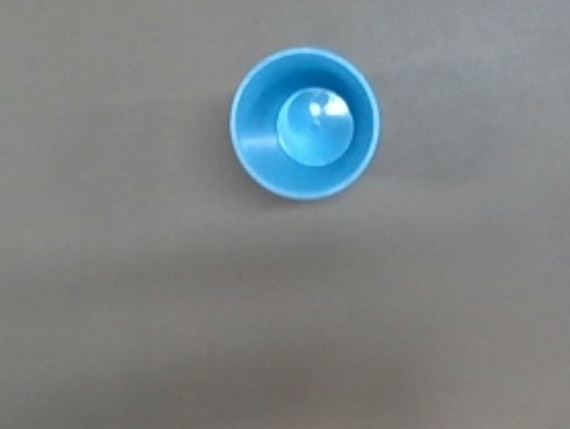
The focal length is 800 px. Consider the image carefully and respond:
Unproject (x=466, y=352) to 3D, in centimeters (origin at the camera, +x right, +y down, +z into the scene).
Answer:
(12.9, 9.8, 55.1)

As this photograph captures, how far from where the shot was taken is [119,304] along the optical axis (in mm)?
574

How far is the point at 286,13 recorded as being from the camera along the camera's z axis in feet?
1.77

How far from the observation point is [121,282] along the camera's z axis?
572mm

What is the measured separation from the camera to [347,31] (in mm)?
538

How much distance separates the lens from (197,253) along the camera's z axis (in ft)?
1.85

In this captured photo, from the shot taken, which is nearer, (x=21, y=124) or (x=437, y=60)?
(x=437, y=60)

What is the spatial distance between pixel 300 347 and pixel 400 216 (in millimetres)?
117

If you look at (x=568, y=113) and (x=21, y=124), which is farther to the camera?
(x=21, y=124)

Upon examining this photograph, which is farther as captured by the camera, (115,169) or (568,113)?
(115,169)

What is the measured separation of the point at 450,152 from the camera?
0.54 meters

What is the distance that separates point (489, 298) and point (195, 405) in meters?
0.22

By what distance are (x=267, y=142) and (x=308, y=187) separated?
0.06m

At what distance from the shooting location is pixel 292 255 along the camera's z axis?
0.56 meters

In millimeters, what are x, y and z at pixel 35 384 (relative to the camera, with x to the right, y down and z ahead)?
(-176, 122, 586)

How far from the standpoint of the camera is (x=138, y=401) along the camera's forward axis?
58.0cm

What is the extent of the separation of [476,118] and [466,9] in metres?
0.07

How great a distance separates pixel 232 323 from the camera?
56.7 centimetres

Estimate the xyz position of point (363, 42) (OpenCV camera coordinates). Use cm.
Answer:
(5.4, -11.6, 53.7)

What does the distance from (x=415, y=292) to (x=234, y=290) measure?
0.13 m

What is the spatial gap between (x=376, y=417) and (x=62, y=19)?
34.9cm
